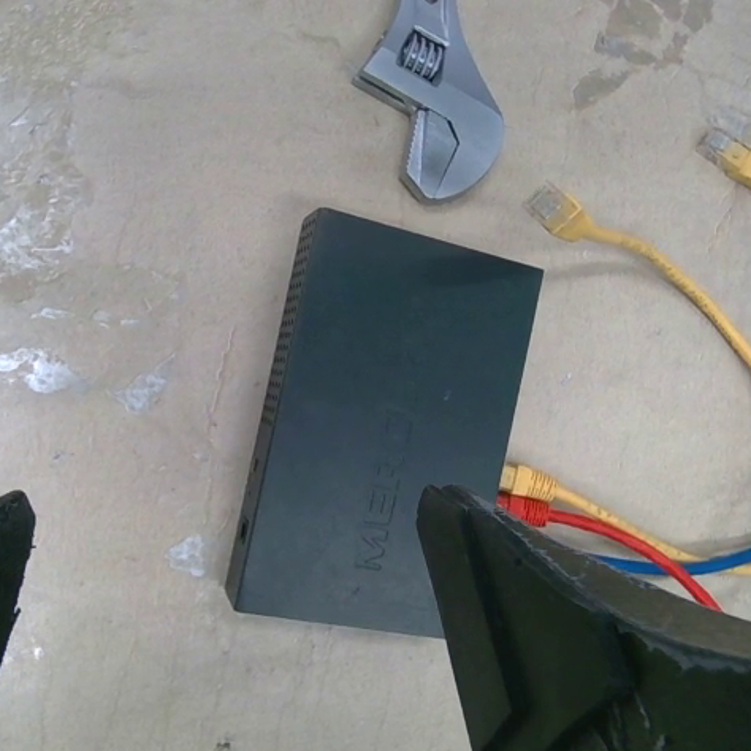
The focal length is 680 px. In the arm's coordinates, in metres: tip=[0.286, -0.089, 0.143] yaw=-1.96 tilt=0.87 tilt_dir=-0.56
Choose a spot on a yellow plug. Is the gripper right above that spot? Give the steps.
Yellow plug: pixel (737, 159)
Where the gripper would land: (187, 448)
Error right in the image ≈ 0.259 m
Error up in the image ≈ 0.134 m
Image right, in the arm's axes = (cos(yaw), sin(yaw)) = (cos(-1.96), sin(-1.96)) = (-0.379, -0.925)
Image up, in the arm's axes = (-sin(yaw), cos(yaw)) = (0.925, -0.379)
Move = error right × image right + error up × image up = 0.259 × (-0.379, -0.925) + 0.134 × (0.925, -0.379) = (0.026, -0.290) m
Target = tip + move = (0.286, -0.089) + (0.026, -0.290) = (0.312, -0.379) m
Length of the move = √(0.026² + (-0.290)²) = 0.291 m
Lined up (within 0.02 m)? 0.291 ≥ 0.02, so no
